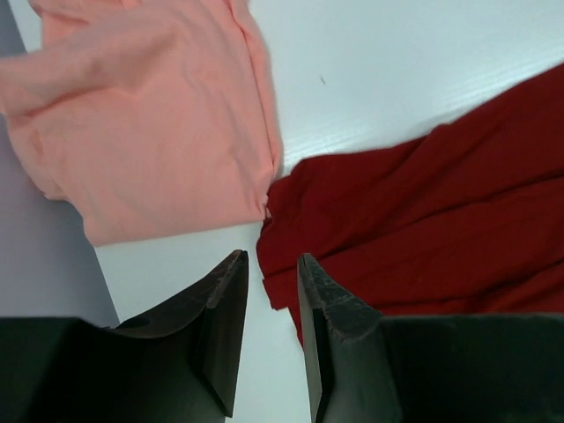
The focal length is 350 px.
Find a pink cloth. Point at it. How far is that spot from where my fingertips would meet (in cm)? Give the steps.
Where the fingertips would meet: pixel (270, 254), depth ≈ 14.9 cm
Pink cloth: pixel (142, 116), depth ≈ 29.0 cm
Ahead = object depth - fingertip depth = 29.0 - 14.9 = 14.1 cm
Right of the fingertips ≈ -11.4 cm
Down from the fingertips ≈ -10.1 cm
Distance = sqrt(ahead^2 + right^2 + down^2) = sqrt(14.1^2 + (-11.4)^2 + (-10.1)^2) = 20.8 cm
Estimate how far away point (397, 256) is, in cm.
29.6
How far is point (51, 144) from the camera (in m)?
0.31
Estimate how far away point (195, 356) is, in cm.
6.6
